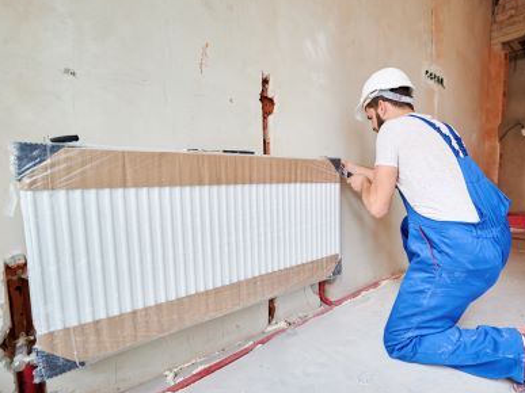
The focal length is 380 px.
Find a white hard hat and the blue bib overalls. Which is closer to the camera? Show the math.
White hard hat: at (383, 88), depth: about 161.5 cm
Blue bib overalls: at (455, 282), depth: about 141.5 cm
Depths: 141.5 < 161.5
Answer: blue bib overalls
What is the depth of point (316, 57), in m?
1.923
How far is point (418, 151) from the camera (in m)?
1.463
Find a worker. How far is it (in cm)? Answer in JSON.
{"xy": [444, 244], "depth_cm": 141.9}
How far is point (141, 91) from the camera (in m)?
1.337
